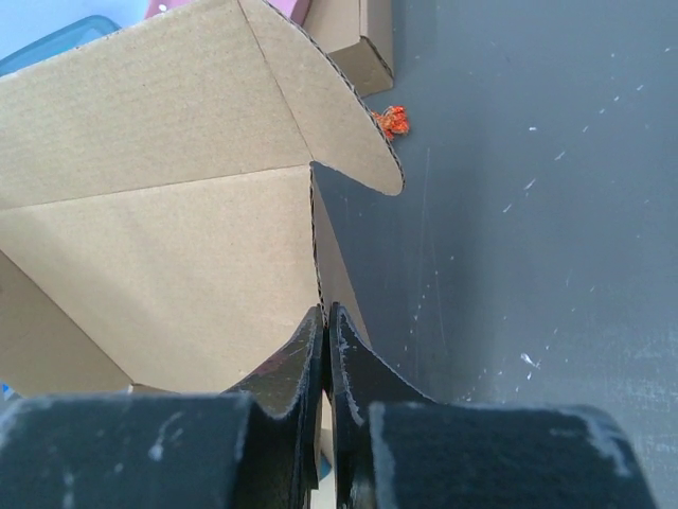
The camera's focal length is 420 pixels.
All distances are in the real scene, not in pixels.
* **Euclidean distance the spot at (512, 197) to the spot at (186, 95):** 23.8 centimeters
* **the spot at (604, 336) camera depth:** 25.8 centimeters
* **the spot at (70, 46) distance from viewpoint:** 50.5 centimeters
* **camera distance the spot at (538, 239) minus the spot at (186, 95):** 14.8 centimeters
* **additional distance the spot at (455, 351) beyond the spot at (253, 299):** 9.3 centimeters
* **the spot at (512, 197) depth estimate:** 29.8 centimeters
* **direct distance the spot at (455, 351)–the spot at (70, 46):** 56.7 centimeters
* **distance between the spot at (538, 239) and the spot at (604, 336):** 7.4 centimeters
